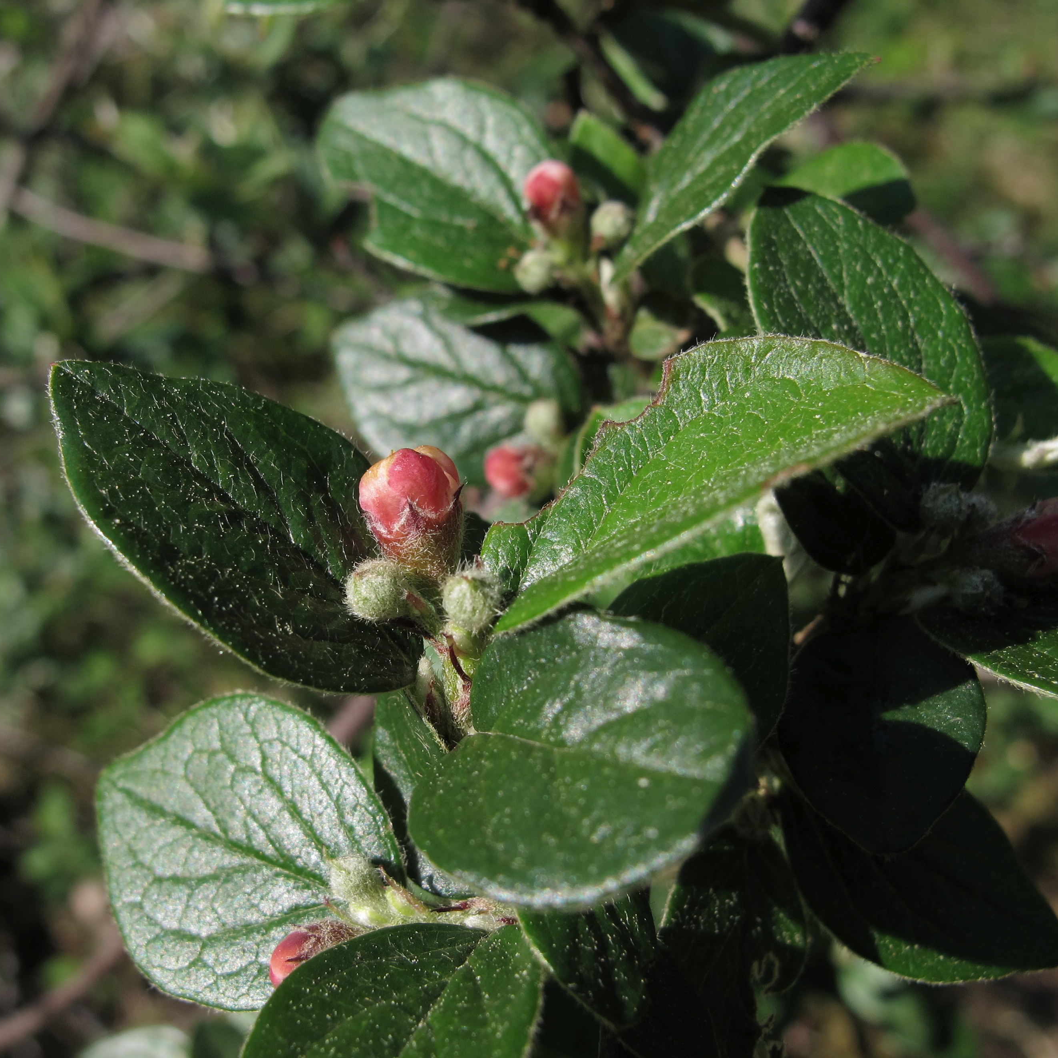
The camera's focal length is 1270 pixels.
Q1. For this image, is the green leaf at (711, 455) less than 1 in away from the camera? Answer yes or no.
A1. no

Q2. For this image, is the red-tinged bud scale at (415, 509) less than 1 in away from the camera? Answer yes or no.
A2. no

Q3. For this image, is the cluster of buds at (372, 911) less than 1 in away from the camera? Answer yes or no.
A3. no

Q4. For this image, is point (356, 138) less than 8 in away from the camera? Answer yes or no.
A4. yes

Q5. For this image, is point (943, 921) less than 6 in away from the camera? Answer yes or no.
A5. yes

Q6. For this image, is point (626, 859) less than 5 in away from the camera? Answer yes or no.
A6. yes

